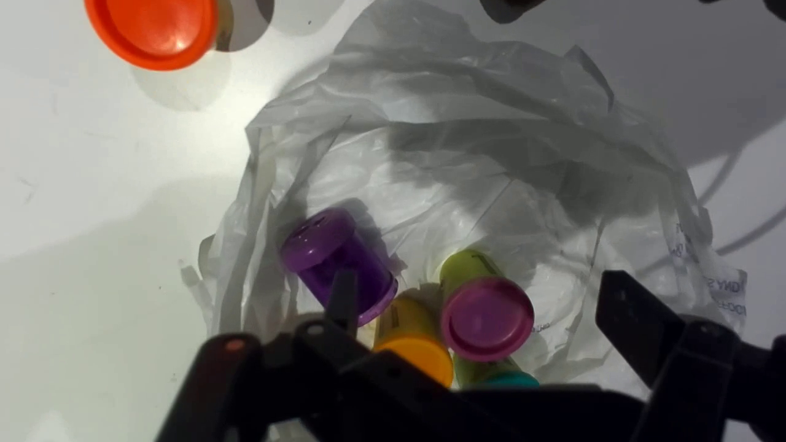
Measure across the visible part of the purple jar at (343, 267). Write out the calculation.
Real size ≈ 6.6 cm
Endpoints: (301, 223), (383, 309)
Size in pixels = √((383 − 301)² + (309 − 223)²) = 119 px
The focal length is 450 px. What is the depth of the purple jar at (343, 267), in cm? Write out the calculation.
Distance = focal length × real size / size in pixels = 450 × 6.6 / 119 = 25.0 cm
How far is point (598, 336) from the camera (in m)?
0.295
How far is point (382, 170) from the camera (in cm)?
26.0
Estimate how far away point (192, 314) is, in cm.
29.4
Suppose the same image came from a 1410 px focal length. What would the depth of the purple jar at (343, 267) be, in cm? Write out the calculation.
Distance = focal length × real size / size in pixels = 1410 × 6.6 / 119 = 78.2 cm
